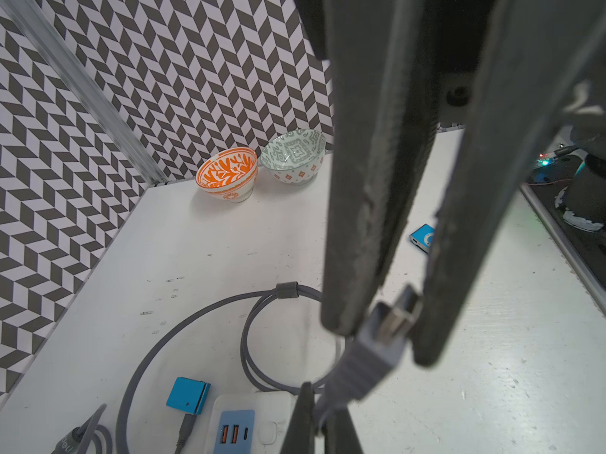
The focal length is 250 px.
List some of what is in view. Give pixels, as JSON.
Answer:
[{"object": "plug", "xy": [367, 365]}]

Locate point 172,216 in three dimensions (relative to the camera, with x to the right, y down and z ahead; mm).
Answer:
(-255, -16, 509)

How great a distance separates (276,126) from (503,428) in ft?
1.796

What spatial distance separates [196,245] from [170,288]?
79 mm

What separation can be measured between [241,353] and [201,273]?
14.8 centimetres

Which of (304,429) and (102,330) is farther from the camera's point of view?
(102,330)

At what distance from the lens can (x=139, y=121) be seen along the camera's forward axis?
1.820ft

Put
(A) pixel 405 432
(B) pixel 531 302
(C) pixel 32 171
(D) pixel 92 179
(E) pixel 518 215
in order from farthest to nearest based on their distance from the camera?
(D) pixel 92 179, (C) pixel 32 171, (E) pixel 518 215, (B) pixel 531 302, (A) pixel 405 432

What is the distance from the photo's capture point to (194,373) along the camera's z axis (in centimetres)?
29.0

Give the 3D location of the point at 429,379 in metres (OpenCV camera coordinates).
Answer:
(0.119, 0.135, 0.229)

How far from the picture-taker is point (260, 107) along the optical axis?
52.8 cm

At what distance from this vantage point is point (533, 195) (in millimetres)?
322

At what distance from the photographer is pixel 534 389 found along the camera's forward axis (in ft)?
0.673

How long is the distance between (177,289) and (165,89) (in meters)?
0.369

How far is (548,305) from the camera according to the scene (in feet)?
0.798

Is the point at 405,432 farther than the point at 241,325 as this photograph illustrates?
No

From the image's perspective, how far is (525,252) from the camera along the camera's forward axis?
0.284m

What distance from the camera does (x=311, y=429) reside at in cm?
6.5
